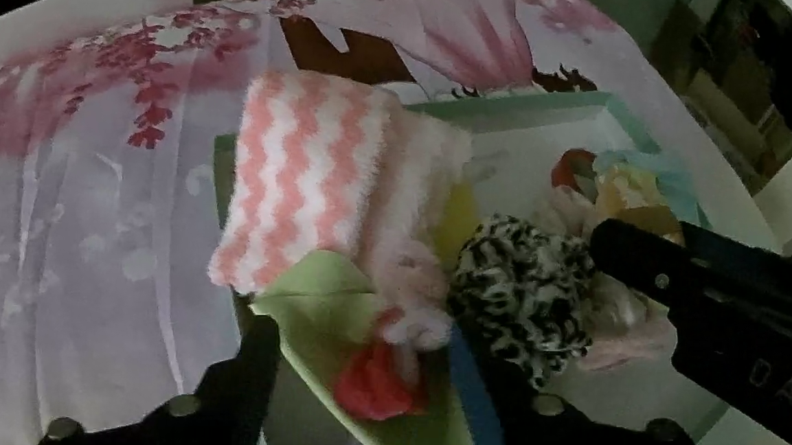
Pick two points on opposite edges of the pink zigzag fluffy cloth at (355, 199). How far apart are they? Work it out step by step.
Physical size ≈ 8.0 cm
Edge pixels: (236, 173), (438, 218)
Size in pixels = √((438 − 236)² + (218 − 173)²) = 207 px
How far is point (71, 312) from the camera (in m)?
0.171
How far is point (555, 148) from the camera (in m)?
0.273
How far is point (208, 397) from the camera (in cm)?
7.8
